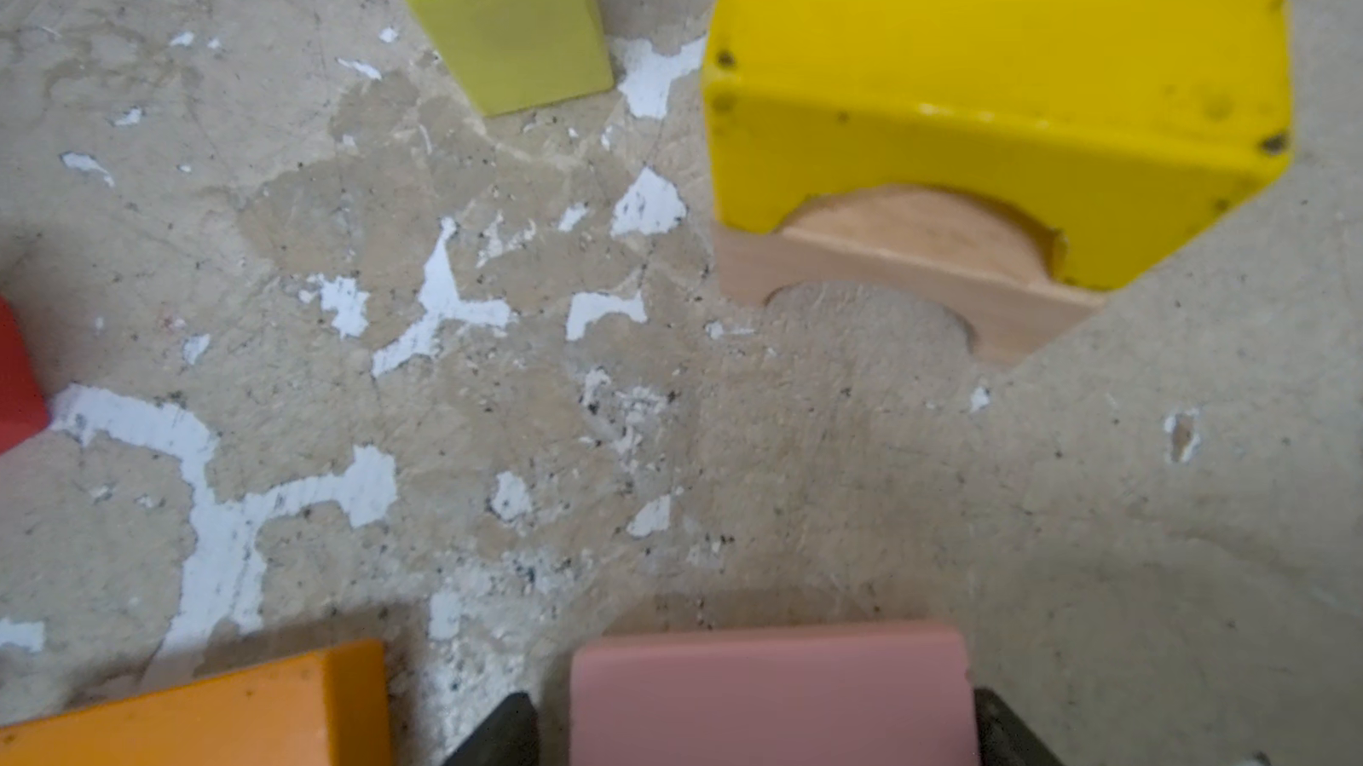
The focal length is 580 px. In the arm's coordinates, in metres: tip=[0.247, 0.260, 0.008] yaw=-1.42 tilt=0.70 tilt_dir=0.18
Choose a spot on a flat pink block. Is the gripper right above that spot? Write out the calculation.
Flat pink block: pixel (777, 751)
Where the gripper would land: (740, 728)
Error right in the image ~ 0.005 m
Error up in the image ~ -0.001 m
Image right, in the arm's axes = (cos(yaw), sin(yaw)) = (cos(-1.42), sin(-1.42)) = (0.150, -0.989)
Image up, in the arm's axes = (-sin(yaw), cos(yaw)) = (0.989, 0.150)
Move = error right * image right + error up * image up = 0.005 * (0.150, -0.989) + (-0.001) * (0.989, 0.150) = (0.000, -0.005) m
Target = tip + move = (0.247, 0.260) + (0.000, -0.005) = (0.247, 0.255) m
Distance to move = sqrt(0.000**2 + (-0.005)**2) = 0.005 m
Lined up (within 0.02 m)? 0.005 < 0.02, so yes
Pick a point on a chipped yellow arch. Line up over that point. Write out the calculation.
Chipped yellow arch: pixel (993, 70)
Where the gripper would land: (740, 728)
Error right in the image ~ 0.026 m
Error up in the image ~ 0.070 m
Image right, in the arm's axes = (cos(yaw), sin(yaw)) = (cos(-1.42), sin(-1.42)) = (0.150, -0.989)
Image up, in the arm's axes = (-sin(yaw), cos(yaw)) = (0.989, 0.150)
Move = error right * image right + error up * image up = 0.026 * (0.150, -0.989) + 0.070 * (0.989, 0.150) = (0.073, -0.015) m
Target = tip + move = (0.247, 0.260) + (0.073, -0.015) = (0.320, 0.245) m
Distance to move = sqrt(0.073**2 + (-0.015)**2) = 0.075 m
Lined up already (within 0.02 m)? 0.075 >= 0.02, so no
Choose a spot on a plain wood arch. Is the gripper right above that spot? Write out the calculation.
Plain wood arch: pixel (905, 256)
Where the gripper would land: (740, 728)
Error right in the image ~ 0.024 m
Error up in the image ~ 0.066 m
Image right, in the arm's axes = (cos(yaw), sin(yaw)) = (cos(-1.42), sin(-1.42)) = (0.150, -0.989)
Image up, in the arm's axes = (-sin(yaw), cos(yaw)) = (0.989, 0.150)
Move = error right * image right + error up * image up = 0.024 * (0.150, -0.989) + 0.066 * (0.989, 0.150) = (0.069, -0.014) m
Target = tip + move = (0.247, 0.260) + (0.069, -0.014) = (0.316, 0.246) m
Distance to move = sqrt(0.069**2 + (-0.014)**2) = 0.070 m
Lined up (within 0.02 m)? 0.070 >= 0.02, so no
